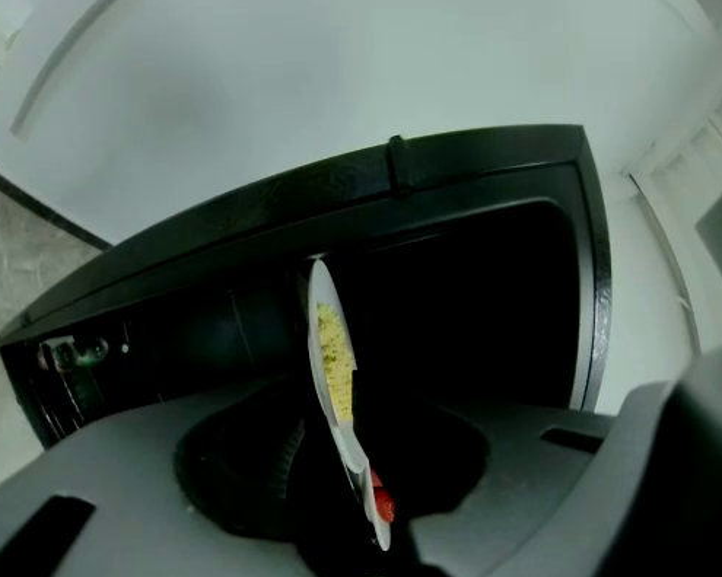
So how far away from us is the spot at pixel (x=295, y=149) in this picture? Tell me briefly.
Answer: 0.403 meters, roughly.
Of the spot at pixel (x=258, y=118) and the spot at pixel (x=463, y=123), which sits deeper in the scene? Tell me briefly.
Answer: I'd go with the spot at pixel (x=463, y=123).
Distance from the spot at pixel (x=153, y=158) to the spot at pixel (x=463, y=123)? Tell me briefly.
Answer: Best guess: 0.770 meters.
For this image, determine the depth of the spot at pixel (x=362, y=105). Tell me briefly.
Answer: Roughly 0.364 meters.
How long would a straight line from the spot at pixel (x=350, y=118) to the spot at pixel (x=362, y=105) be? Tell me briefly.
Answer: approx 0.037 meters
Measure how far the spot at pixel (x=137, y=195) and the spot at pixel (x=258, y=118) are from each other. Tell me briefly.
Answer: roughly 0.391 meters
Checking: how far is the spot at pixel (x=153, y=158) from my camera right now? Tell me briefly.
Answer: Looks like 0.329 meters.
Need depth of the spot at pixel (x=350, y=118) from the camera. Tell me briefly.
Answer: Looks like 0.384 meters.
